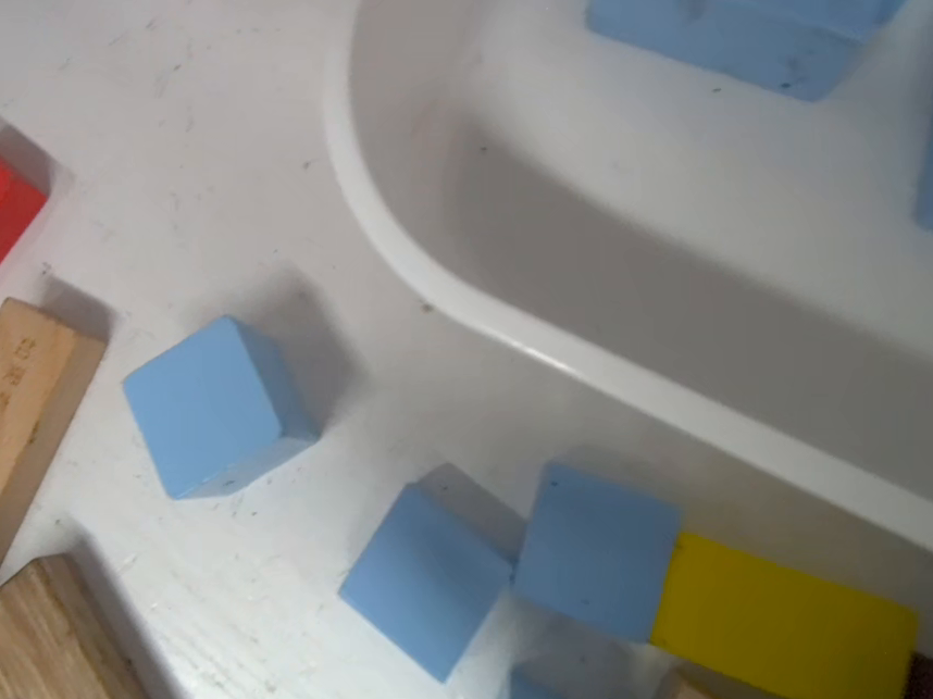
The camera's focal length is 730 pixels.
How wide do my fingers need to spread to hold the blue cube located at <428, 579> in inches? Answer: roughly 1.2 inches
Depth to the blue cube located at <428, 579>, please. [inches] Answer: roughly 6.5 inches
